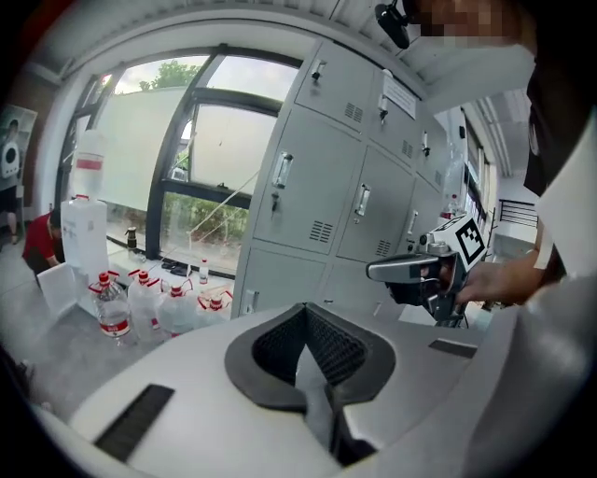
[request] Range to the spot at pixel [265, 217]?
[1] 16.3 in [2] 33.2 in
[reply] [1] 16.3 in
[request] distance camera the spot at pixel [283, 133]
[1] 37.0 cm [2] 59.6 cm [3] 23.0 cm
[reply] [1] 37.0 cm
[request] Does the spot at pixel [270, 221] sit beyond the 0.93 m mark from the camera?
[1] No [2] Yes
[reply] [1] No
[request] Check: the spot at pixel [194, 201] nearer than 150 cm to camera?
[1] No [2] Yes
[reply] [2] Yes
